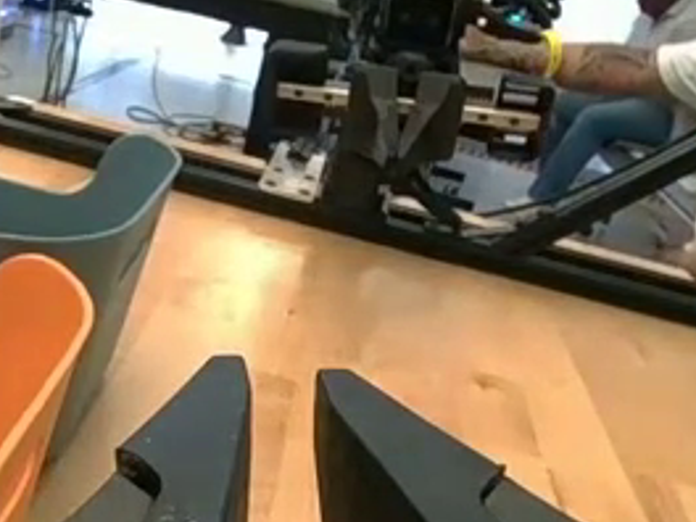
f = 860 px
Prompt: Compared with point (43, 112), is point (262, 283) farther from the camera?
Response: No

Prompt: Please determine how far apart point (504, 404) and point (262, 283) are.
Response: Approximately 18.3 centimeters

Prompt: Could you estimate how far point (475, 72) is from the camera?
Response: Approximately 58.5 centimeters

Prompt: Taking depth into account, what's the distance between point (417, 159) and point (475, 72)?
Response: Approximately 7.8 centimeters

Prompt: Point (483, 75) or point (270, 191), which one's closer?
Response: Point (483, 75)

